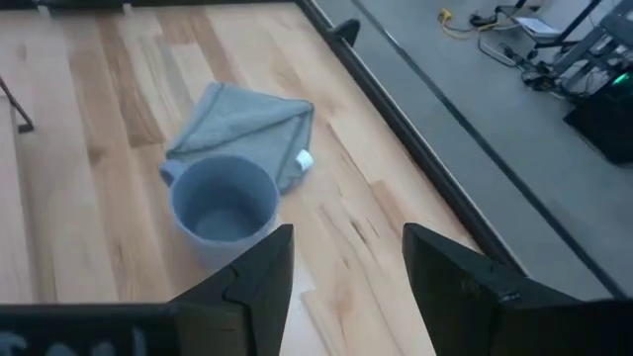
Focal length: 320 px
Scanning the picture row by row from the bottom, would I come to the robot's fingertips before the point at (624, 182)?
Yes.
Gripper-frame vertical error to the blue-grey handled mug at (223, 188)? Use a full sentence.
The up/down offset of the blue-grey handled mug at (223, 188) from the tool axis, in the tool frame, is 0.065 m down.
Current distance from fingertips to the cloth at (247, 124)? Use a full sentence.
The cloth at (247, 124) sits 0.333 m from the gripper's fingertips.
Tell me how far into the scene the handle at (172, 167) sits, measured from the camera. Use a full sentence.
Seen from the camera, the handle at (172, 167) lies at a depth of 0.367 m.
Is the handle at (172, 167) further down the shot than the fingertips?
No.
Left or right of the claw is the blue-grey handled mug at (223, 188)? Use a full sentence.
In this image, the blue-grey handled mug at (223, 188) sits on the gripper's left.
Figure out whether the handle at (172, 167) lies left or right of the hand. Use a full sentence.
The handle at (172, 167) is positioned to the gripper's left.
